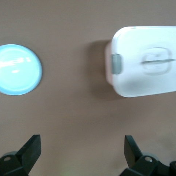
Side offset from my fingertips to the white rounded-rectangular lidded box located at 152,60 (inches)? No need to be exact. 9 in to the right.
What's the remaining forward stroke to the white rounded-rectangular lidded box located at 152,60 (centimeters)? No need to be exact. About 35 cm.
